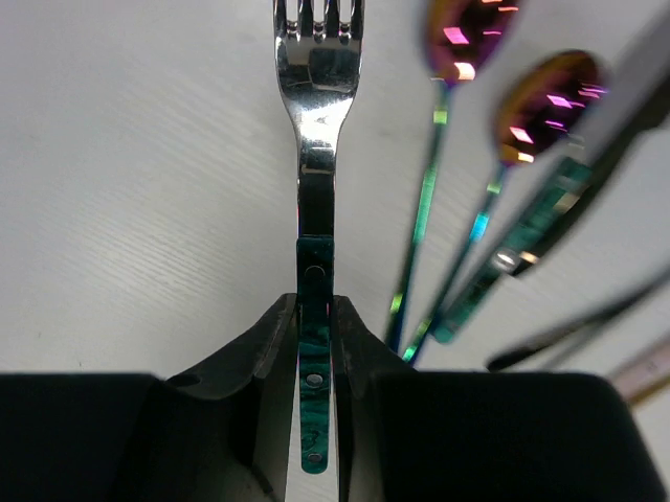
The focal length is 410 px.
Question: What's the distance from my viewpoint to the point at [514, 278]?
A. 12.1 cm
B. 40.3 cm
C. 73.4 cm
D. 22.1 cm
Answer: D

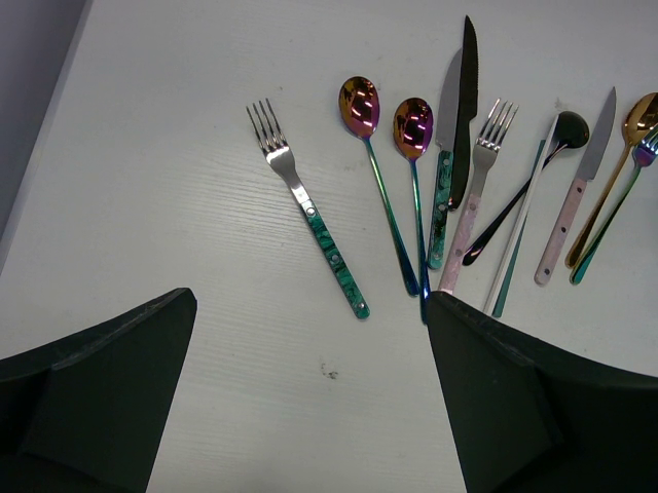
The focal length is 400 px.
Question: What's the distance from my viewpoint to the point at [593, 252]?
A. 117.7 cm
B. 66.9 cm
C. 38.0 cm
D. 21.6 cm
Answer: C

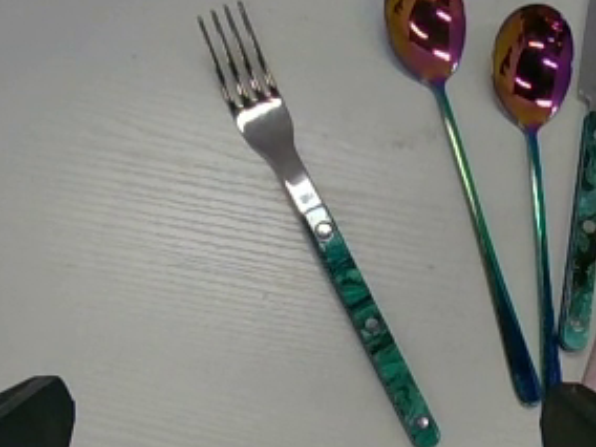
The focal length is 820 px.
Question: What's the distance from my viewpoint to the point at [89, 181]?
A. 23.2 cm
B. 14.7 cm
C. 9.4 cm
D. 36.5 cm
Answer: D

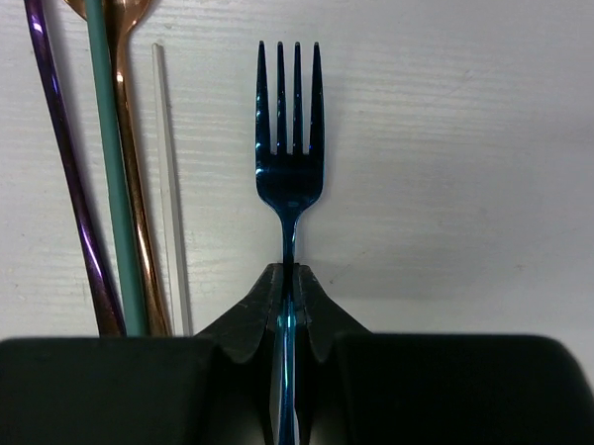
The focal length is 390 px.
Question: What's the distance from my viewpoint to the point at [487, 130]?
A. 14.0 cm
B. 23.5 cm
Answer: A

